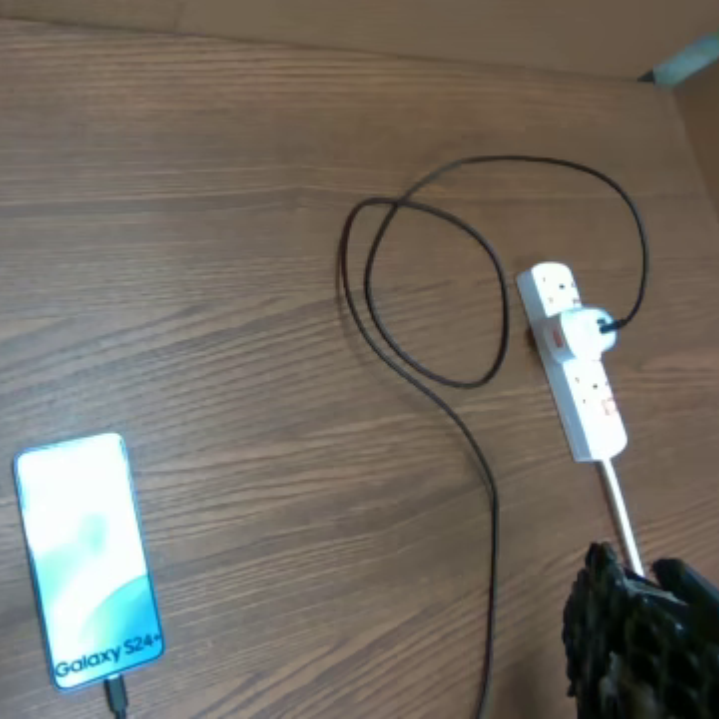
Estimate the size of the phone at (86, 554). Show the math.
Actual size ≈ 15.9 cm
Opposite edges: (64, 441), (110, 674)
Size in the image = sqrt((110 - 64)^2 + (674 - 441)^2) = 237 px
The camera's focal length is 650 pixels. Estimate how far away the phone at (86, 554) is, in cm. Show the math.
Depth = focal length * actual size / size in the image = 650 * 15.9 / 237 = 43.6 cm
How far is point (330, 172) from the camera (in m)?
0.622
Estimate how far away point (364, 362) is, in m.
0.583
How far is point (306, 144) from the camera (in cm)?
61.8
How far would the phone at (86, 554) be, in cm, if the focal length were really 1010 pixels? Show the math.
Depth = focal length * actual size / size in the image = 1010 * 15.9 / 237 = 67.8 cm
